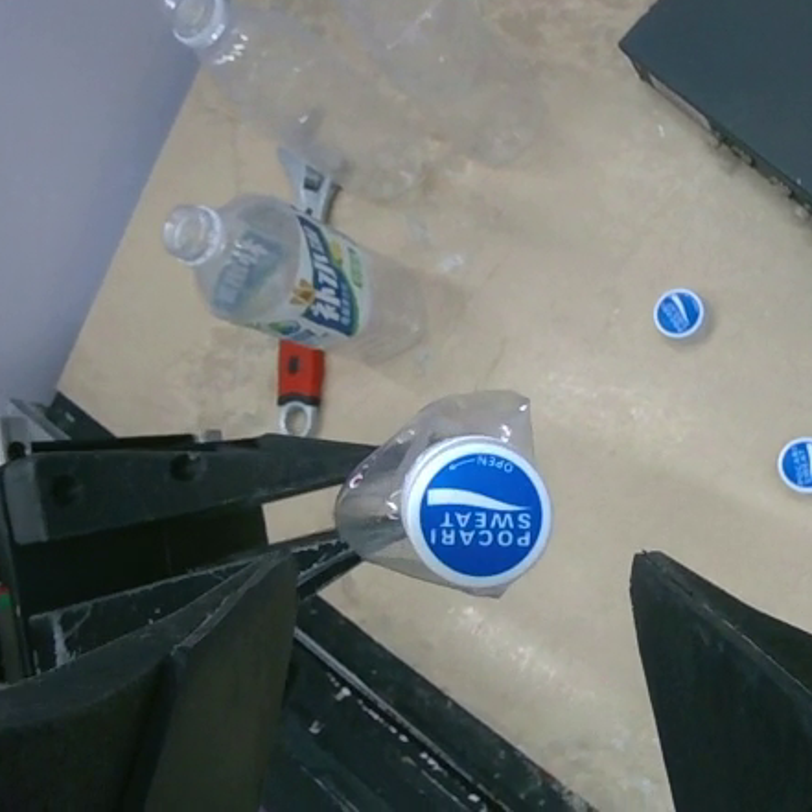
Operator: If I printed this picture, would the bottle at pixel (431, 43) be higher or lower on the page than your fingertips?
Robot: In the picture, the bottle at pixel (431, 43) appears higher than the fingertips.
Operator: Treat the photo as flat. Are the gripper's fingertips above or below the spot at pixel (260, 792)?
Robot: In the photo, the gripper's fingertips are above the spot at pixel (260, 792).
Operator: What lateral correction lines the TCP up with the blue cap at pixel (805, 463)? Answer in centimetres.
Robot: About 17.8 centimetres to the right.
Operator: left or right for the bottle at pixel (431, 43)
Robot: Confirmed: left.
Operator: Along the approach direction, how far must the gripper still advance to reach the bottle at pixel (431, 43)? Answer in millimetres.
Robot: About 353 millimetres along the axis.
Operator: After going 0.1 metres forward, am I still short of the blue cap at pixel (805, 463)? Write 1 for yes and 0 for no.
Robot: 1
